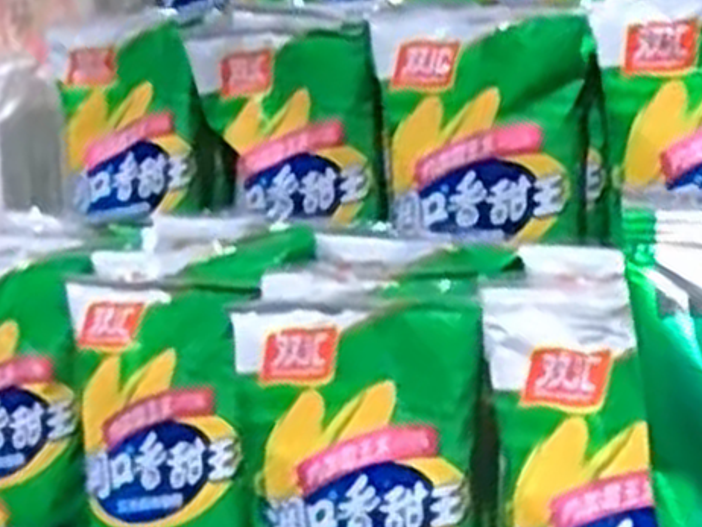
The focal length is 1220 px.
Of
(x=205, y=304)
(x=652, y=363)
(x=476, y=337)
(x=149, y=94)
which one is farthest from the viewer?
(x=149, y=94)

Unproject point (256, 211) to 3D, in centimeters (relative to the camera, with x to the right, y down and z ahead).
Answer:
(-4.8, -2.6, 61.6)

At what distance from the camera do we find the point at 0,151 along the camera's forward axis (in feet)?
2.22

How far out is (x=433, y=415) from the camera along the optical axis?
489mm

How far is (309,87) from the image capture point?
1.936 feet

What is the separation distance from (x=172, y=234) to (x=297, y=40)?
0.12m

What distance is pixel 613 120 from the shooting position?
52.0cm

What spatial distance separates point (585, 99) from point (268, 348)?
17.4 cm

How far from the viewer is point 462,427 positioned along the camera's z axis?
0.48 m

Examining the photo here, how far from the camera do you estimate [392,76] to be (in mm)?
561

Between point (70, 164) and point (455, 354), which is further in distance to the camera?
point (70, 164)

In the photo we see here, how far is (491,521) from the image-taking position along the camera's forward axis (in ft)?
1.57

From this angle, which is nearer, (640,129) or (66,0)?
(640,129)

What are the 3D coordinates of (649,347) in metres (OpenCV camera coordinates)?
(0.050, 0.014, 0.205)

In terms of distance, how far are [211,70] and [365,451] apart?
22.1cm

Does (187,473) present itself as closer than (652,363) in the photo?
No

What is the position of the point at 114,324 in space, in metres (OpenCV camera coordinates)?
(-0.108, 0.028, 0.562)

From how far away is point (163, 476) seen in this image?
0.55 m

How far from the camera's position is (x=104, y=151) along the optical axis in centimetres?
66.2

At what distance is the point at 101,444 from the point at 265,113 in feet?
0.58

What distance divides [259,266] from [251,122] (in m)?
0.08

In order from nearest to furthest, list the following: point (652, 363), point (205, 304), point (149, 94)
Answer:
point (652, 363)
point (205, 304)
point (149, 94)

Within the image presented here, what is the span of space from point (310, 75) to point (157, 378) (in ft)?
0.54
